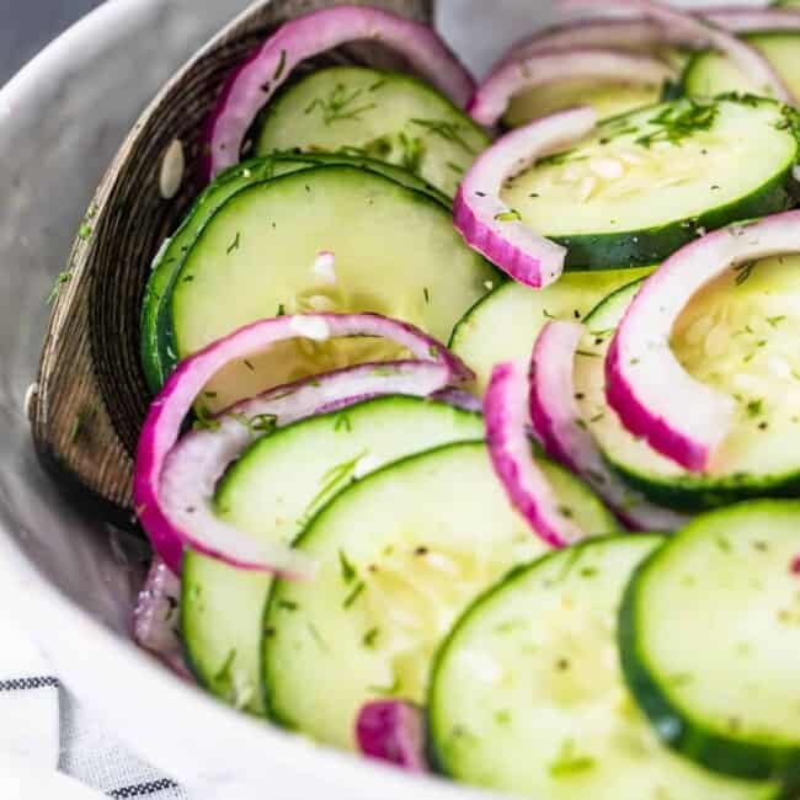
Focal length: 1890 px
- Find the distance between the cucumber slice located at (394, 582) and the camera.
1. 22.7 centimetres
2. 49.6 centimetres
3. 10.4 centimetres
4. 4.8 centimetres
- 1
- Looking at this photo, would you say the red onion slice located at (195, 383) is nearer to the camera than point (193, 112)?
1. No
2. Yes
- 2
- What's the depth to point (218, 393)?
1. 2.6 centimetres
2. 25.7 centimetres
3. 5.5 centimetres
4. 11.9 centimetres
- 2
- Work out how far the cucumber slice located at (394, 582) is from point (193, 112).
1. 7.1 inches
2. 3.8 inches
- 2
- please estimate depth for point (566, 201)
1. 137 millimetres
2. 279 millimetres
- 2
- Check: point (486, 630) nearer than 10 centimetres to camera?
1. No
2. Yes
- 1
